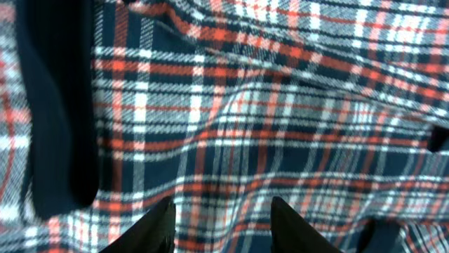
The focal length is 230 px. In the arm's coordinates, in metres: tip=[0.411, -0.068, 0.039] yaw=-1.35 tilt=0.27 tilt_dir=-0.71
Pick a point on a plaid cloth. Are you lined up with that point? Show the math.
Plaid cloth: at (269, 98)
Spot straight below the gripper: (206, 158)
Error right in the picture ≈ 0.039 m
Error up in the picture ≈ 0.036 m
Picture right, in the arm's axes = (cos(yaw), sin(yaw)) = (cos(-1.35), sin(-1.35)) = (0.219, -0.976)
Picture up, in the arm's axes = (-sin(yaw), cos(yaw)) = (0.976, 0.219)
Move = error right * picture right + error up * picture up = 0.039 * (0.219, -0.976) + 0.036 * (0.976, 0.219) = (0.044, -0.030) m
Goal = tip + move = (0.411, -0.068) + (0.044, -0.030) = (0.455, -0.098) m
Distance to move = sqrt(0.044^2 + (-0.030)^2) = 0.053 m
Lined up (within 0.02 m)? 0.053 >= 0.02, so no
